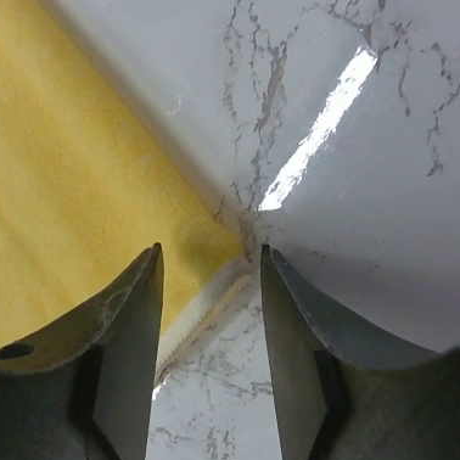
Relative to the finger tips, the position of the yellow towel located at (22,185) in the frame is higher.
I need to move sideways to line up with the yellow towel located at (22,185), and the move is 8.6 centimetres left.
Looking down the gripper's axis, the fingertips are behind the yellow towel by 6.3 centimetres.
